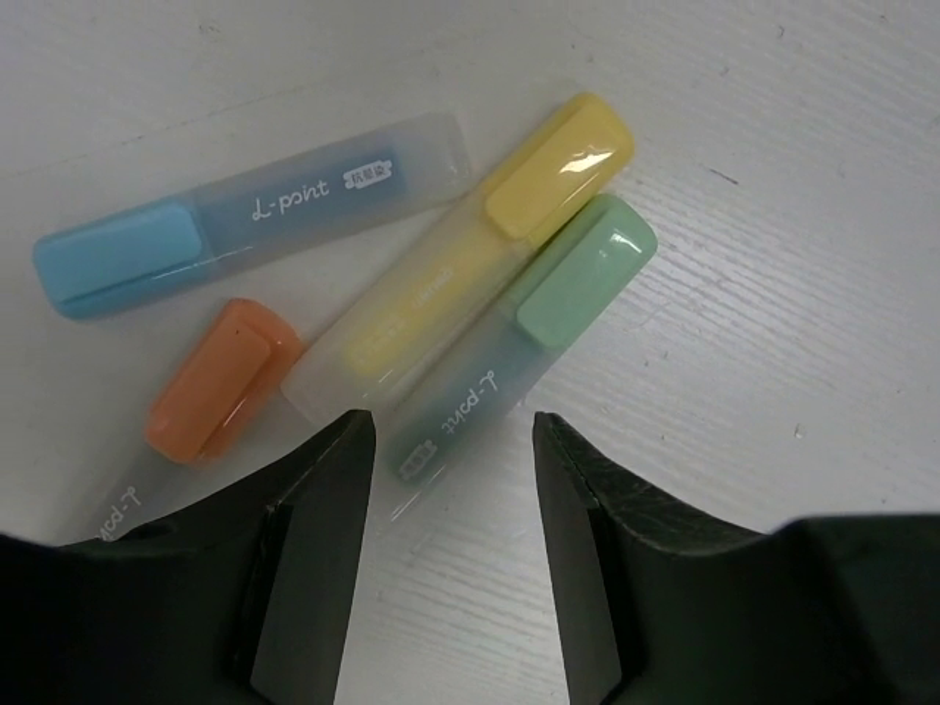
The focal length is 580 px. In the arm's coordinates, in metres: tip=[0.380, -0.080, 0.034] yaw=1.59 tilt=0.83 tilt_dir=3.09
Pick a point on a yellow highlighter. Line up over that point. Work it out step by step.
Yellow highlighter: at (432, 293)
Where the gripper would land: (450, 416)
Offset right in the picture ≈ -0.004 m
Offset up in the picture ≈ 0.034 m
Picture right, in the arm's axes = (cos(yaw), sin(yaw)) = (cos(1.59), sin(1.59)) = (-0.019, 1.000)
Picture up, in the arm's axes = (-sin(yaw), cos(yaw)) = (-1.000, -0.019)
Move = offset right × picture right + offset up × picture up = -0.004 × (-0.019, 1.000) + 0.034 × (-1.000, -0.019) = (-0.034, -0.005) m
Goal = tip + move = (0.380, -0.080) + (-0.034, -0.005) = (0.346, -0.085) m
Length of the move = √((-0.034)² + (-0.005)²) = 0.034 m
Lined up to begin with (within 0.02 m)? 0.034 ≥ 0.02, so no
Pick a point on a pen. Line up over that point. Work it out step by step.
Pen: at (497, 360)
Where the gripper would land: (450, 416)
Offset right in the picture ≈ 0.013 m
Offset up in the picture ≈ 0.016 m
Picture right, in the arm's axes = (cos(yaw), sin(yaw)) = (cos(1.59), sin(1.59)) = (-0.019, 1.000)
Picture up, in the arm's axes = (-sin(yaw), cos(yaw)) = (-1.000, -0.019)
Move = offset right × picture right + offset up × picture up = 0.013 × (-0.019, 1.000) + 0.016 × (-1.000, -0.019) = (-0.016, 0.013) m
Goal = tip + move = (0.380, -0.080) + (-0.016, 0.013) = (0.364, -0.067) m
Length of the move = √((-0.016)² + 0.013²) = 0.021 m
Lined up to begin with (within 0.02 m)? 0.021 ≥ 0.02, so no
